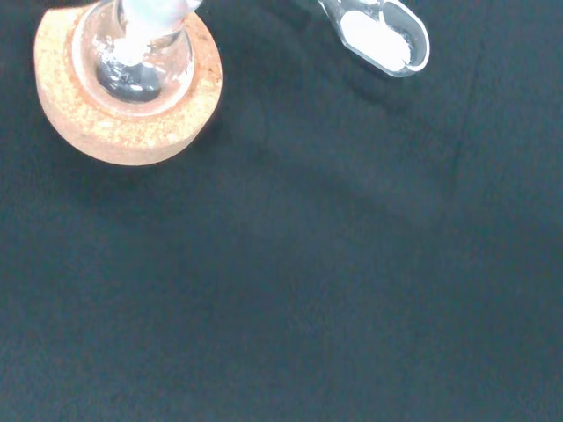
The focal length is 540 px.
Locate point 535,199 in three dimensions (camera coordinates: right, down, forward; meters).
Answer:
(0.164, -0.008, 0.354)

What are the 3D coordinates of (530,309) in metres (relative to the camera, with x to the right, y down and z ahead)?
(0.152, 0.061, 0.335)

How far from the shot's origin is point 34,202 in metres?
0.236

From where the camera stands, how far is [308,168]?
292mm

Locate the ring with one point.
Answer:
[128, 122]

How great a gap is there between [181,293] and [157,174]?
5.8 cm

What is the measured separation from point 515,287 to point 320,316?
13.5cm

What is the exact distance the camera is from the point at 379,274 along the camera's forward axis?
0.977ft

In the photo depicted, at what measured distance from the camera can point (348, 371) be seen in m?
0.280

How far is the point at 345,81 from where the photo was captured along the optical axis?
0.312 meters

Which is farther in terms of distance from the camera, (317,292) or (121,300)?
(317,292)

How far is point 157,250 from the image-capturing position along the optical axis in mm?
253

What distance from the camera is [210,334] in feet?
0.838

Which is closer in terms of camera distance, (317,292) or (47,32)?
(47,32)

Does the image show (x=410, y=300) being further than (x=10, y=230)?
Yes

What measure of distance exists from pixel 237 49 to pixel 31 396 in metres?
0.192

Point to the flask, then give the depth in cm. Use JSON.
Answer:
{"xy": [132, 66], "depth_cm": 22.3}

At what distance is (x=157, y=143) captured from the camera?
0.233 m

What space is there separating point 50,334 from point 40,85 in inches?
4.10
